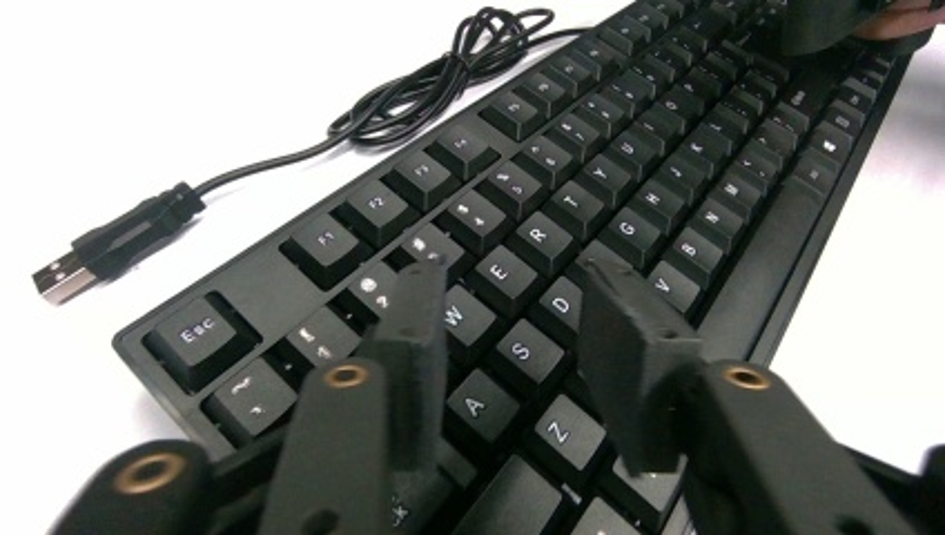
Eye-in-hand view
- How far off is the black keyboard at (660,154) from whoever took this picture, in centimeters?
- 17.9 centimeters
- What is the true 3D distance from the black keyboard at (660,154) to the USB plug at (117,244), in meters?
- 0.178 meters
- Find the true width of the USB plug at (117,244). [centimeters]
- 1.3 centimeters
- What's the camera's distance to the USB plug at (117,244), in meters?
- 0.133 meters
